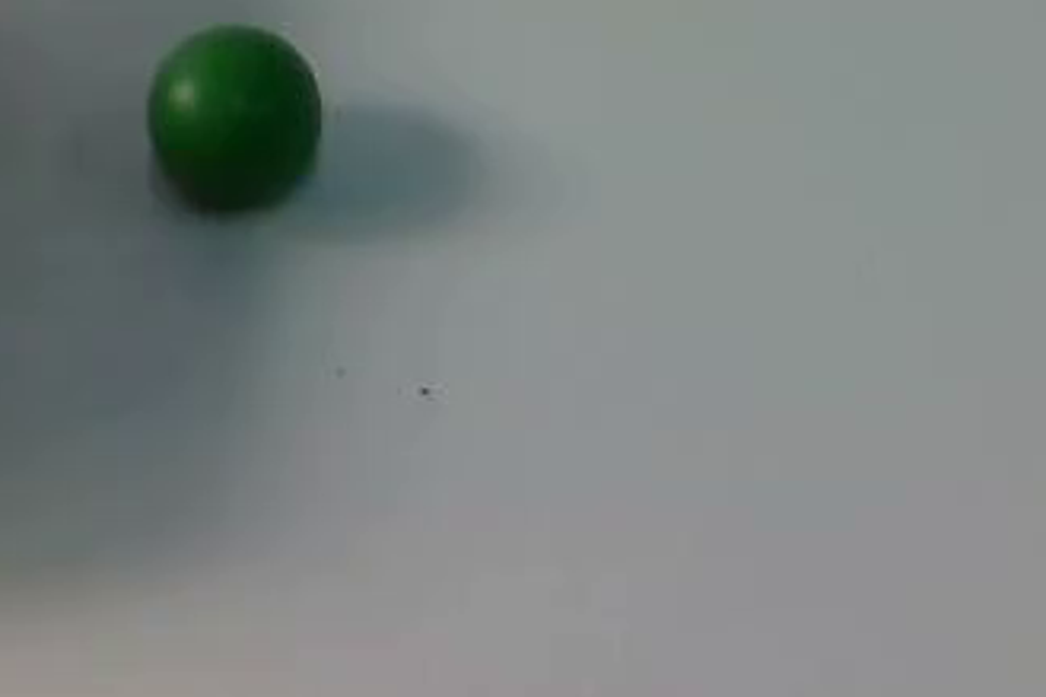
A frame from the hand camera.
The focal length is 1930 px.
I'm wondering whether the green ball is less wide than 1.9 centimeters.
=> nope
